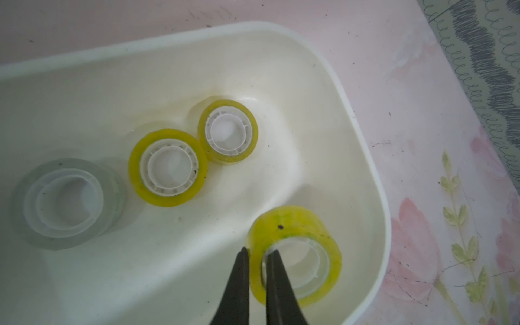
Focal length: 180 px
Width of the yellow roll at (228, 148) please.
[A] 0.048m
[B] 0.025m
[A] 0.048m
